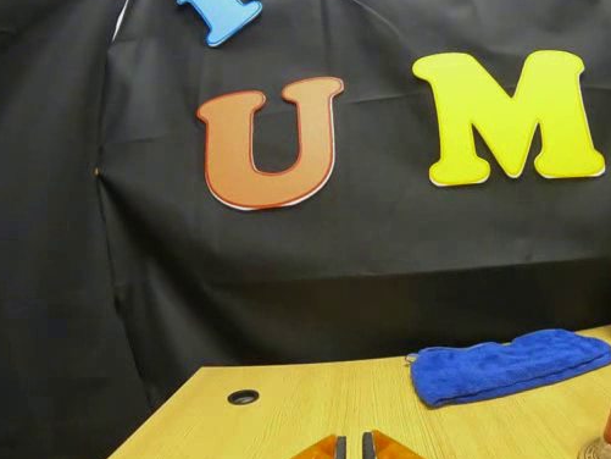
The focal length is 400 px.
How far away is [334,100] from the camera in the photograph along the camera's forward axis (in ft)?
2.300

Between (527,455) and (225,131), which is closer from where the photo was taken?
(527,455)

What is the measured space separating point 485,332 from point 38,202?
35.59 inches

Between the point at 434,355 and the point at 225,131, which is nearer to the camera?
the point at 434,355

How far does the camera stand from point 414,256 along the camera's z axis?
644 mm

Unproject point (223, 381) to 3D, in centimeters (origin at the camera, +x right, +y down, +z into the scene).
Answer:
(-15.1, 29.8, 63.0)

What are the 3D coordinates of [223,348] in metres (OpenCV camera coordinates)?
(-0.172, 0.270, 0.750)

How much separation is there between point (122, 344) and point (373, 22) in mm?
929

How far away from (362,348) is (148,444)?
0.420 m

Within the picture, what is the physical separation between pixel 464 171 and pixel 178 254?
1.854ft

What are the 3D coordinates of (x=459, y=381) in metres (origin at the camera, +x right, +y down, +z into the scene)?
(0.211, 0.237, 0.471)

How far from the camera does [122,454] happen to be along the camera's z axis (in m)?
0.381

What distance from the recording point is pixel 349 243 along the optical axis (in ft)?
2.212

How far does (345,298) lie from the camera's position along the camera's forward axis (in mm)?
673

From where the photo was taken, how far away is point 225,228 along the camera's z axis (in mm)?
731

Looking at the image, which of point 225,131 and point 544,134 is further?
point 225,131

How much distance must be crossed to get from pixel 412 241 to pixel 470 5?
0.576m

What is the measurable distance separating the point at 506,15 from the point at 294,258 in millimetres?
708

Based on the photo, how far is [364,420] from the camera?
44.6 centimetres

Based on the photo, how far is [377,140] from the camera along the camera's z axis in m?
0.677

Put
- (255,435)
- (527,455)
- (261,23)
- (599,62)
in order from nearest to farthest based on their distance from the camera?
(527,455), (255,435), (599,62), (261,23)

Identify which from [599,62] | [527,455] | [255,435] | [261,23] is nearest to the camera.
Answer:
[527,455]

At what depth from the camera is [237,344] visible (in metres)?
0.742
